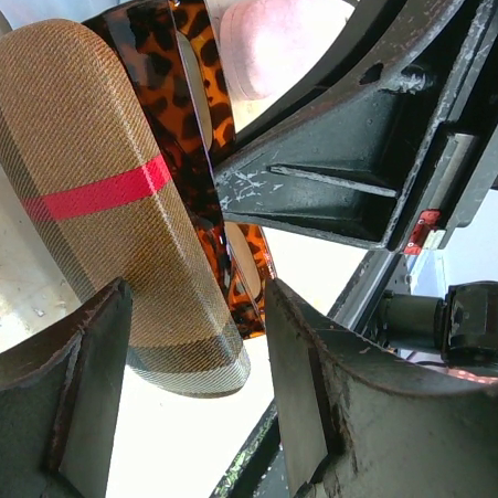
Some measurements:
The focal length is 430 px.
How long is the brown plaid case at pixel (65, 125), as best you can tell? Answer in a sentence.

The overall length of the brown plaid case at pixel (65, 125) works out to 5.5 in.

